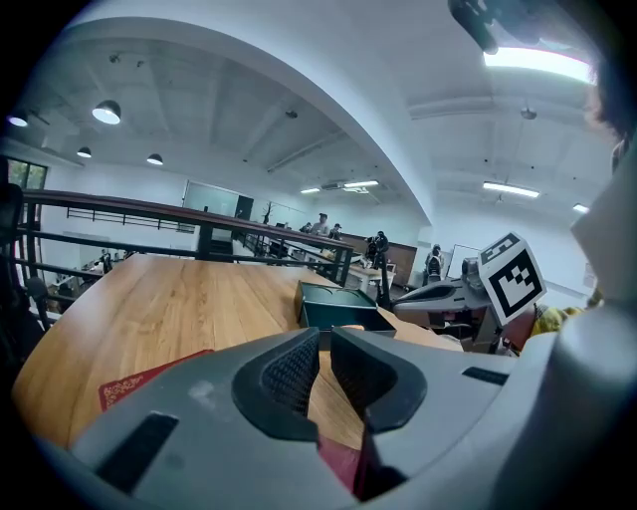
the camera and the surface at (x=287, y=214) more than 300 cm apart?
yes
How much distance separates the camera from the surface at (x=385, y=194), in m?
Along the camera's viewing axis, the surface at (x=385, y=194) is 4.686 m out.
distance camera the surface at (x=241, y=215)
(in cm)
The distance between the lens and the surface at (x=241, y=215) is 495.2 cm.
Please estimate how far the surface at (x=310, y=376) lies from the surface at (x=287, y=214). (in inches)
Straight-line distance, the surface at (x=310, y=376) to the surface at (x=287, y=214): 220.8 in.
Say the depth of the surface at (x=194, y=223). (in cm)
The surface at (x=194, y=223) has a depth from the camera of 64.3 cm.
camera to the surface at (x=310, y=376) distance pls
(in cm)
The distance from the camera to the surface at (x=310, y=376) is 8.9 cm.
